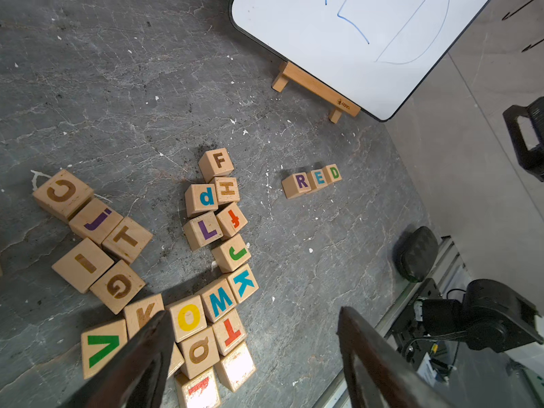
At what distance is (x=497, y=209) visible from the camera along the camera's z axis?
1.979ft

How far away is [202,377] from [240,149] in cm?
26.3

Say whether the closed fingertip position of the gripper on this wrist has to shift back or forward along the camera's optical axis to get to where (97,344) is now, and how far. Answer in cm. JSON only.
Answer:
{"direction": "forward", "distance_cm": 7.2}

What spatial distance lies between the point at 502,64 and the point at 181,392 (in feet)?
2.600

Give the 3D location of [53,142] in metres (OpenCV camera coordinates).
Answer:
(-0.217, -0.057, 0.207)

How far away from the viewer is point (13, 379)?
158 mm

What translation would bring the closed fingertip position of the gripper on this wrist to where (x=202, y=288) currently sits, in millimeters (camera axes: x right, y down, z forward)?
(-66, 35, 138)

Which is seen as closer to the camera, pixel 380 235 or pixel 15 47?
pixel 15 47

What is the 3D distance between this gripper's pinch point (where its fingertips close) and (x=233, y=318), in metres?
0.156

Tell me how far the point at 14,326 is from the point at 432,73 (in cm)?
84.3

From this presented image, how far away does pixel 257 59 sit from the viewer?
432mm

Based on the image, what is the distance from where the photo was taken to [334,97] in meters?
0.456

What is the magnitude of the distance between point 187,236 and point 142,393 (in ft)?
0.593

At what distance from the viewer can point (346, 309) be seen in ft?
0.314

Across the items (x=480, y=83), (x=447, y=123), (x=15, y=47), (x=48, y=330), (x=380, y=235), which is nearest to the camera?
(x=48, y=330)

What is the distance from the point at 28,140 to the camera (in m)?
0.197

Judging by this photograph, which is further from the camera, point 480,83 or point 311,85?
point 480,83

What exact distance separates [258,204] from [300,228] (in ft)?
0.266

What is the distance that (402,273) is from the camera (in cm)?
47.8

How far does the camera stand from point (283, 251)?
33.3 cm

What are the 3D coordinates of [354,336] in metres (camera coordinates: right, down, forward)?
(0.029, 0.044, 0.085)

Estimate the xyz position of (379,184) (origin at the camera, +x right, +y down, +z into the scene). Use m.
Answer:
(0.249, -0.043, 0.554)

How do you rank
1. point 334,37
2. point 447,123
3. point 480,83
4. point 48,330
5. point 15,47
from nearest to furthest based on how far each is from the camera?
point 48,330 → point 15,47 → point 334,37 → point 480,83 → point 447,123

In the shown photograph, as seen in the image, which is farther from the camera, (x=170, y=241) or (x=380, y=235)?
(x=380, y=235)

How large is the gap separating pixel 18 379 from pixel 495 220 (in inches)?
34.27

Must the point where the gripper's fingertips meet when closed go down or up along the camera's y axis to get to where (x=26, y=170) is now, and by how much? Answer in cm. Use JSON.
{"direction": "up", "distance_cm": 7.5}

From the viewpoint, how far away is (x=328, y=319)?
34.6 centimetres
